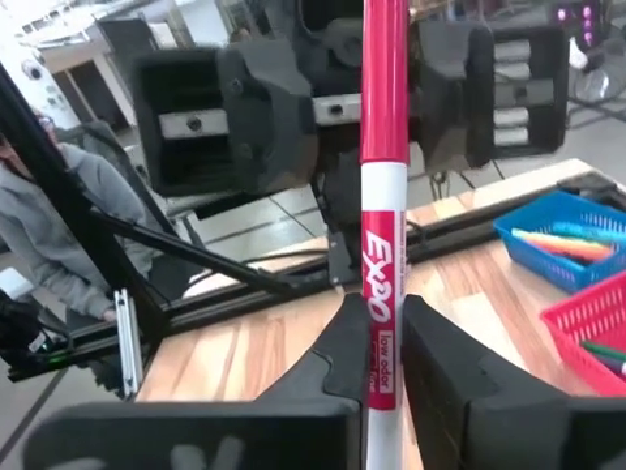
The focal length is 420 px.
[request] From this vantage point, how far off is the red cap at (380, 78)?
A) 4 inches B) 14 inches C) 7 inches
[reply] A
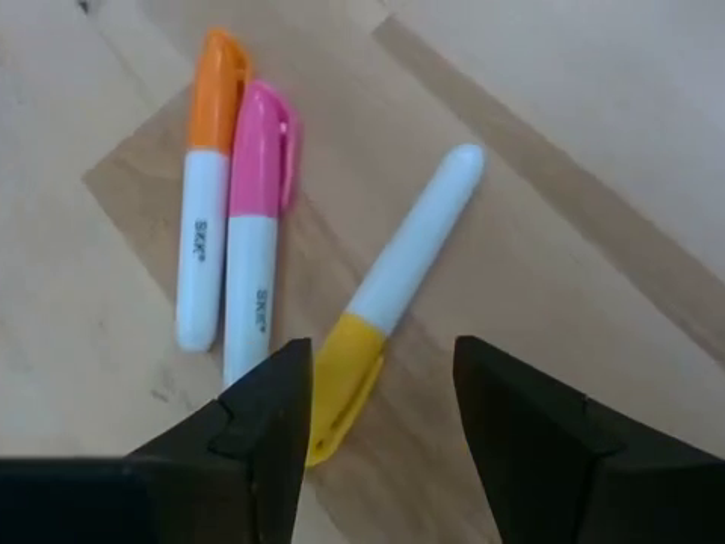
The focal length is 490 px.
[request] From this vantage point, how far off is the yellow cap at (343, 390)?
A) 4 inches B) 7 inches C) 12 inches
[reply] A
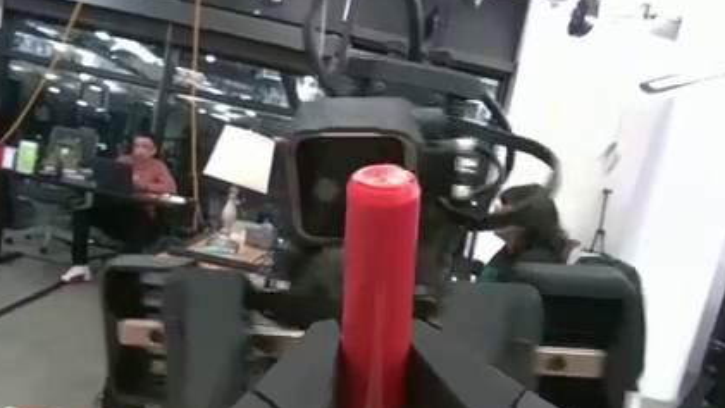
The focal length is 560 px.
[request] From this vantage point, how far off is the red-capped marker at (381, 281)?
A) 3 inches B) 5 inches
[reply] A
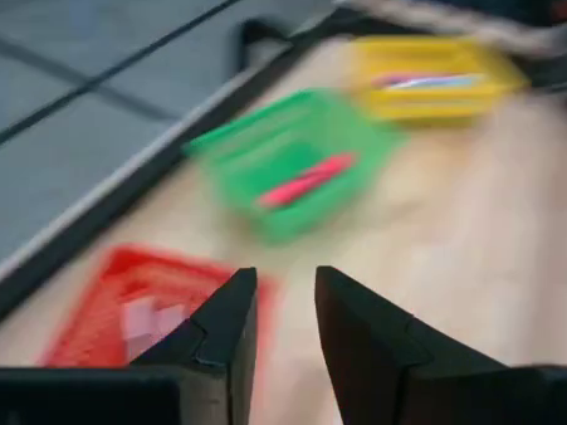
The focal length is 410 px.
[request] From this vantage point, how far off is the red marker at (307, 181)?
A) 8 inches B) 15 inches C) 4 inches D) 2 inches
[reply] B
